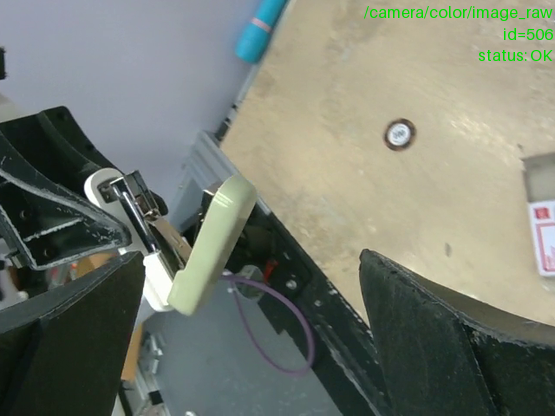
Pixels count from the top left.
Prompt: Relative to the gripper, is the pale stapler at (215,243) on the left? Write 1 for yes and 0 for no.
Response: 1

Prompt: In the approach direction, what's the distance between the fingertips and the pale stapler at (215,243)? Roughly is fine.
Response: 5 centimeters

